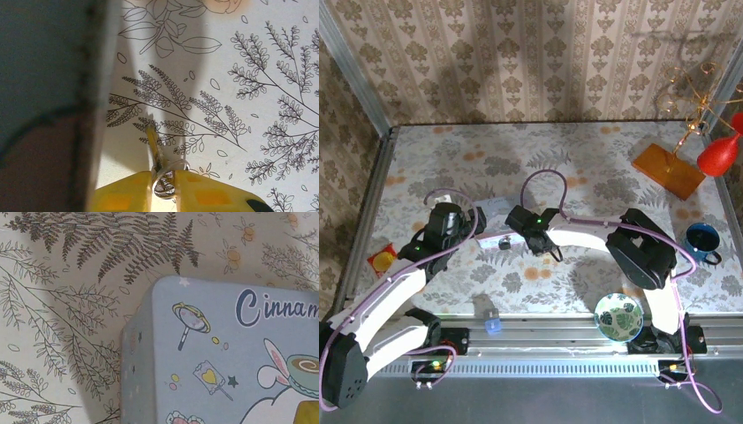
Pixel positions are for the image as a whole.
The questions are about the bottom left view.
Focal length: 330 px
### Test item: indicate whether the Cinnamoroll tin at (256,377) is located left or right of the gripper.
right

### Say the depth of the Cinnamoroll tin at (256,377). Round it.
16 centimetres

